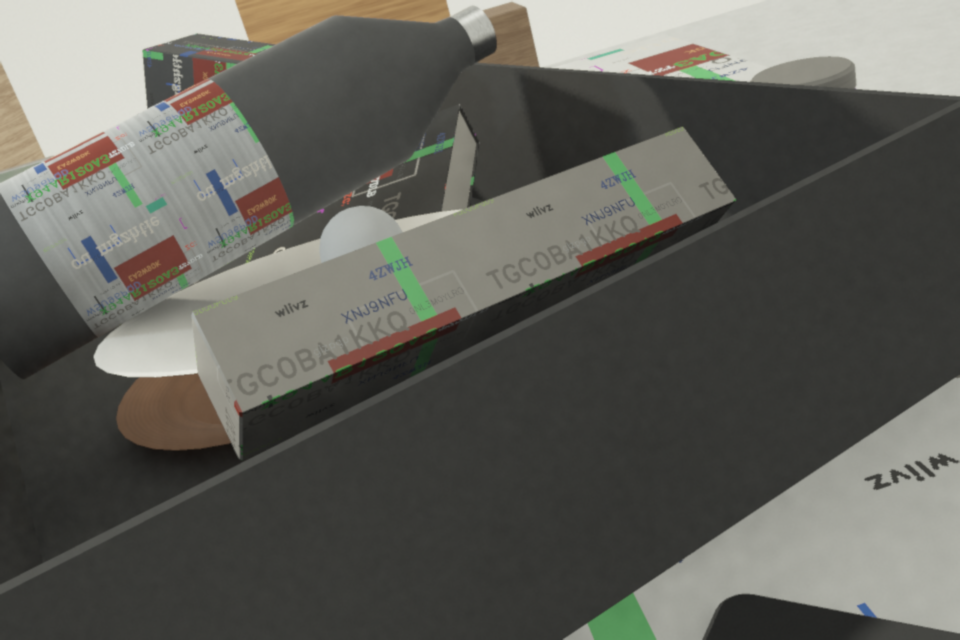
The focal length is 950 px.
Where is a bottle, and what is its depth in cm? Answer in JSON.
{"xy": [216, 174], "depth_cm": 46.3}
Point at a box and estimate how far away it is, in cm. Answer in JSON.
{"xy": [442, 288], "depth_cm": 31.9}
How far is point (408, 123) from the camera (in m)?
0.51
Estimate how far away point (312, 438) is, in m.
0.27
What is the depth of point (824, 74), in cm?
53.9
